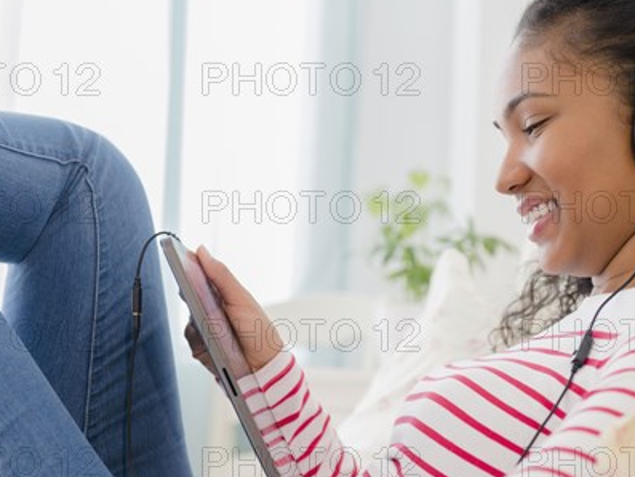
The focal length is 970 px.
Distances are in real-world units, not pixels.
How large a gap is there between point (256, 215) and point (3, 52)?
69 centimetres

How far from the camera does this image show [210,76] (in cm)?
231

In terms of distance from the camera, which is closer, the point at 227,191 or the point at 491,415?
the point at 491,415

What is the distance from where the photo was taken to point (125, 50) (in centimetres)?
220

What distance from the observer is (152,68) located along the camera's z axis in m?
2.23

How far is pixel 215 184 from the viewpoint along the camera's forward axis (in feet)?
7.65

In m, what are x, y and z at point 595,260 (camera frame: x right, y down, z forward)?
(0.28, 0.02, 0.95)

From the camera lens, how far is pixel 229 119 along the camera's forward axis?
2357mm

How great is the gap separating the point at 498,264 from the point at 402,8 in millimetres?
752

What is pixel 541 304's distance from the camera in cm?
122

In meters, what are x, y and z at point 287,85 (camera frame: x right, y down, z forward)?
(-0.08, -0.39, 2.46)

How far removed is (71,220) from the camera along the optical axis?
0.96m

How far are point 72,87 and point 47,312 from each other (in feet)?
4.17

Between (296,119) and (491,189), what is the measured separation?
538 millimetres

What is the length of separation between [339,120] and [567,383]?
5.89ft

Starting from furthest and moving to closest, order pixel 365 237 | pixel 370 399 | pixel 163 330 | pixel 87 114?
1. pixel 365 237
2. pixel 87 114
3. pixel 370 399
4. pixel 163 330

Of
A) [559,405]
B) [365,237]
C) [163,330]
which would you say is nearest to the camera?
[559,405]

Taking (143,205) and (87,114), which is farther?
(87,114)

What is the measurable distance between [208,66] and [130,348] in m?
1.43

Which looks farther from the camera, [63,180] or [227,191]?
[227,191]

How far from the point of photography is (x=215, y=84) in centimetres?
233

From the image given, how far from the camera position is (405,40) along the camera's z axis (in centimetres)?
266

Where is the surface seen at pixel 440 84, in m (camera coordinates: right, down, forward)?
(0.35, -0.43, 2.71)
